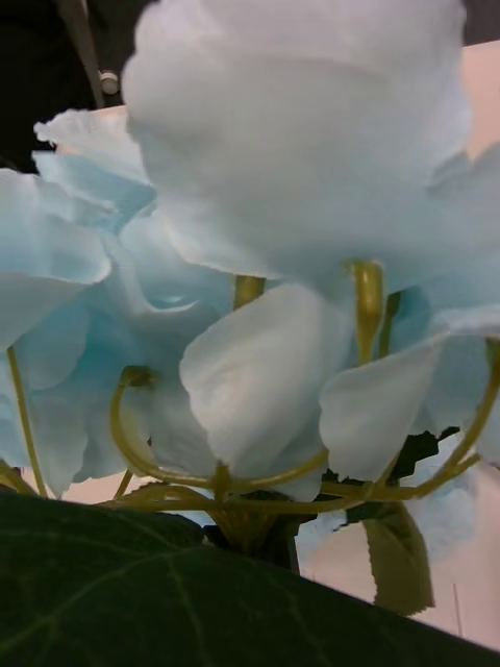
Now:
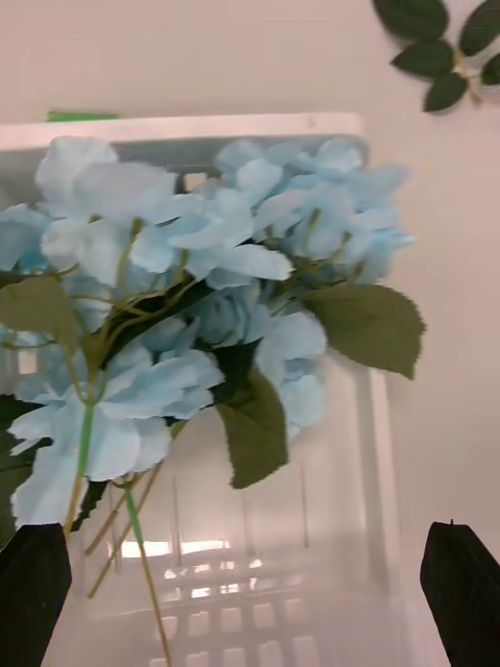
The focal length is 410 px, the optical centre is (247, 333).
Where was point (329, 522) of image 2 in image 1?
out of view
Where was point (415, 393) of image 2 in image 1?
out of view
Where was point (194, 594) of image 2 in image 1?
out of view
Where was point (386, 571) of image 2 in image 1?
out of view
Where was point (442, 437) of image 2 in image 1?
out of view
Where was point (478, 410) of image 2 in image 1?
out of view
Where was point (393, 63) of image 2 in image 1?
out of view
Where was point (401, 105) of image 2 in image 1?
out of view
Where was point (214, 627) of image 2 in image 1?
out of view
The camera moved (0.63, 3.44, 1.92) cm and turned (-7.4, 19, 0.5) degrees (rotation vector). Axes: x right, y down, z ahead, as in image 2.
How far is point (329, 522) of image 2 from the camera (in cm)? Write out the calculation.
Same point in image 1: out of view, so can't triangulate
Depth by eye ≈ 35.0 cm
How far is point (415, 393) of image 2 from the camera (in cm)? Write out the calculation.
Same point in image 1: out of view, so can't triangulate
Depth by eye ≈ 37.1 cm
